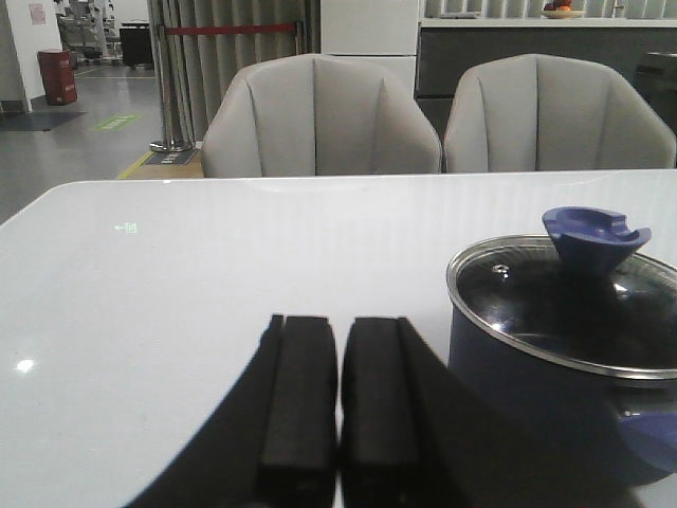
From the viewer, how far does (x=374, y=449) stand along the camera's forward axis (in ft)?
0.263

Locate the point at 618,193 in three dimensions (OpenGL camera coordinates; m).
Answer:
(0.437, 0.062, -0.824)

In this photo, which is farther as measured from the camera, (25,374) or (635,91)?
(635,91)

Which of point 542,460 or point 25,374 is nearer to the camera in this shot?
point 542,460

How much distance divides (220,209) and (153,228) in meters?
0.102

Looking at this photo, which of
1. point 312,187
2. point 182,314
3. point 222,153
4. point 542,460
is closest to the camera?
point 542,460

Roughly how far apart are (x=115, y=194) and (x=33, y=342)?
0.399 m

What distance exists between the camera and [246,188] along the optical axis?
0.840 meters

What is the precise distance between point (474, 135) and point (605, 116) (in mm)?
300

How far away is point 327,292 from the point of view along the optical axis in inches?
20.98

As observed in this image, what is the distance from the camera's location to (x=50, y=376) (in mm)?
411

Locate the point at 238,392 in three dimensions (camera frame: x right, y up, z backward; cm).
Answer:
(-1.7, -2.6, -8.7)

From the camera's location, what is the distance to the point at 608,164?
1135 millimetres

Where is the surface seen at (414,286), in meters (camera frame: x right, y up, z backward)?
(0.079, -0.056, -0.547)

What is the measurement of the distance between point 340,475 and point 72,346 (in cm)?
43.6

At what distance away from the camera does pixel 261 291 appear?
53.5 cm

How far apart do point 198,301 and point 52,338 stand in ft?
0.419

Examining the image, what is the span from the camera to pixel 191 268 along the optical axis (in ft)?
1.922

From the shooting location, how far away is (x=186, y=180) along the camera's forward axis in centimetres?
87.8

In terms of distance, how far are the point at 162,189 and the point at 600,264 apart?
0.685 m

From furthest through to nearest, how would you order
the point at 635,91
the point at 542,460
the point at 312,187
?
the point at 635,91
the point at 312,187
the point at 542,460

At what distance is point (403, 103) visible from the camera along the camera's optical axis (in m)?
1.065

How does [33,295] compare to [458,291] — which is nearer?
[458,291]
